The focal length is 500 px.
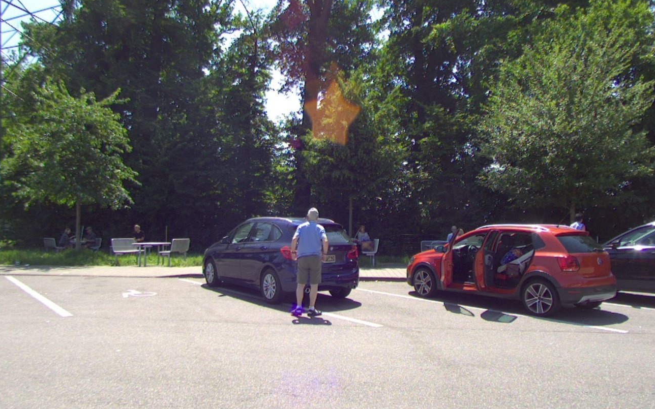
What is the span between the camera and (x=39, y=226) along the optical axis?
29.9 meters

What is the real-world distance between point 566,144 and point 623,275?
7.77m

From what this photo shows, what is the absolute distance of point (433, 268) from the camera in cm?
1031

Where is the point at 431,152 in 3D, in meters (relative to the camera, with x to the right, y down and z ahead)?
(5.14, -2.52, 25.76)

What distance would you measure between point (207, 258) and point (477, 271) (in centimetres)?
611

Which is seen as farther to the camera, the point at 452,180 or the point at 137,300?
the point at 452,180

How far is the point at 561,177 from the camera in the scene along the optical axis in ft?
58.8

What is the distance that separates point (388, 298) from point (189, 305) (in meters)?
3.84

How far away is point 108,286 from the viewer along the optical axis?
431 inches

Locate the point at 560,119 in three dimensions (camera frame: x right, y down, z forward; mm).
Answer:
(7063, -2477, 16008)

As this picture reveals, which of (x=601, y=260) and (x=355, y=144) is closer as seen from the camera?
(x=601, y=260)

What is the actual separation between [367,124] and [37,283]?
11.9m

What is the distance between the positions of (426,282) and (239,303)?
3911 millimetres

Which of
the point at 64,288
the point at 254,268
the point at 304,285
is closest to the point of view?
the point at 304,285

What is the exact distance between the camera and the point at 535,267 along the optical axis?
8604 mm

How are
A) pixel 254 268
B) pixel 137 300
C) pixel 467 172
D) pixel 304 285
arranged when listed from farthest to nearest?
pixel 467 172 > pixel 254 268 > pixel 137 300 > pixel 304 285

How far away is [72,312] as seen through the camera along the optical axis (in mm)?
7812

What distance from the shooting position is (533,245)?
9.11 metres

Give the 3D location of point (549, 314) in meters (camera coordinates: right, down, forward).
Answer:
(3.60, 1.73, 8.45)

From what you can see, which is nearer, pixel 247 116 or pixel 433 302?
pixel 433 302

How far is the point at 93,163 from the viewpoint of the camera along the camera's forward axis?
17.5m

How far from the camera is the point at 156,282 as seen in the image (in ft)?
39.0

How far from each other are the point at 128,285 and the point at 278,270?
4.33m
